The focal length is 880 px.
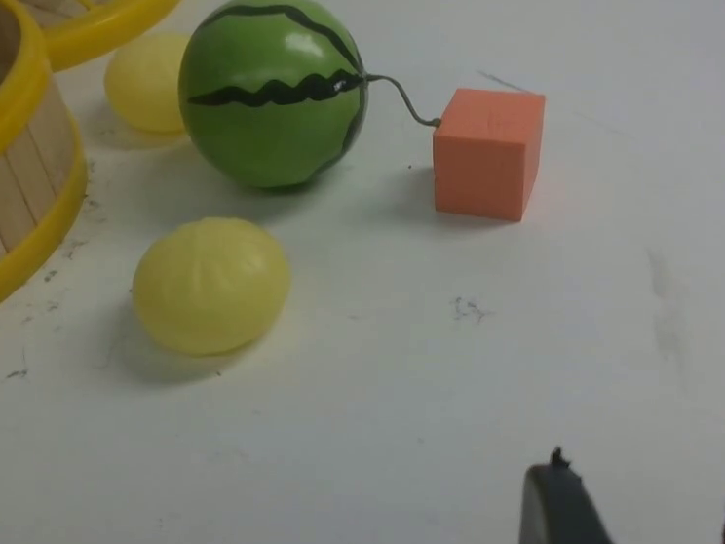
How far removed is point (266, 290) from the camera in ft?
0.987

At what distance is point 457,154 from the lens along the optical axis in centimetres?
33.6

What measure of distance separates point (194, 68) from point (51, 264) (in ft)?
0.330

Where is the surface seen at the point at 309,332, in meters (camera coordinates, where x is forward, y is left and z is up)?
(0.316, 0.019, -0.022)

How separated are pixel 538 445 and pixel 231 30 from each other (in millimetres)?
187

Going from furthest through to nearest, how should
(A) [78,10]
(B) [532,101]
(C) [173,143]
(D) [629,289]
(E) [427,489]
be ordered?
(A) [78,10]
(C) [173,143]
(B) [532,101]
(D) [629,289]
(E) [427,489]

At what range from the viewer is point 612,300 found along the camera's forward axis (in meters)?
0.312

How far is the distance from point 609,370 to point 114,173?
238mm

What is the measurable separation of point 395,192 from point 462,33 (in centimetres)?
13.0

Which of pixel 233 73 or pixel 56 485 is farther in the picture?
pixel 233 73

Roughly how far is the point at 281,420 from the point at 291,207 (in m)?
0.112

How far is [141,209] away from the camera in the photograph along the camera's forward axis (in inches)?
15.02

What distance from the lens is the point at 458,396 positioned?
288mm

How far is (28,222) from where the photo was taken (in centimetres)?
35.1

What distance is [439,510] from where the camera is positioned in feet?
0.848

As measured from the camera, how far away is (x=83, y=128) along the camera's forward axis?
17.26 inches

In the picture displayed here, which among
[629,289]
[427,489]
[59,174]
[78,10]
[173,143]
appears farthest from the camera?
[78,10]

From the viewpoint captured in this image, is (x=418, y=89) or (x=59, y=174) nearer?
(x=59, y=174)

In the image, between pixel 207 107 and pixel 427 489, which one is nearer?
pixel 427 489

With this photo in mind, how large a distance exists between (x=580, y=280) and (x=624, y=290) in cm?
1.5

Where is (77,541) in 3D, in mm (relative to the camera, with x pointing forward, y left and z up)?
(262, 87, -82)

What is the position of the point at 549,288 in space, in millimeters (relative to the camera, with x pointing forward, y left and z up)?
(320, -66, -6)

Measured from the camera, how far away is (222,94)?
0.336m
